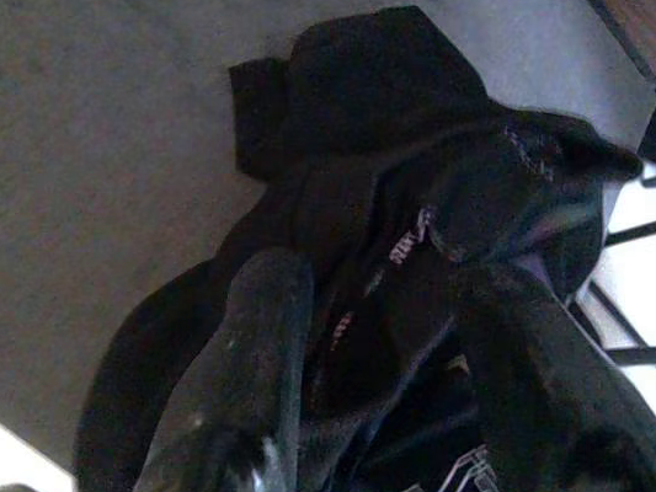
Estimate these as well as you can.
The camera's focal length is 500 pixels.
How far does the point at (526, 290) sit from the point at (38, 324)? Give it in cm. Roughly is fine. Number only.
18
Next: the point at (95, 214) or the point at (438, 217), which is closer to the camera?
point at (438, 217)
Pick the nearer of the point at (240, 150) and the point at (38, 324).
point at (38, 324)
